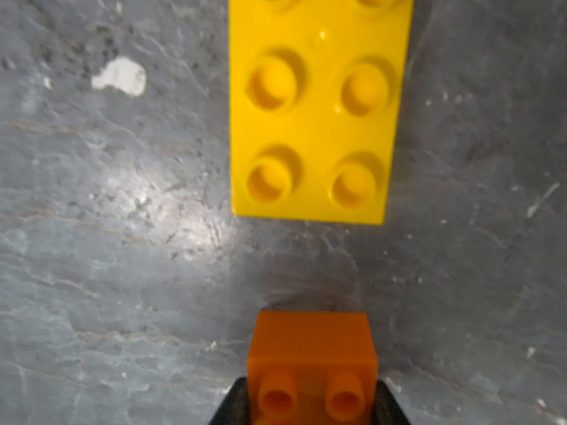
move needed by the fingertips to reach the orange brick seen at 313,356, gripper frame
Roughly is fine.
0.00 m left, 0.02 m up, 0.01 m back
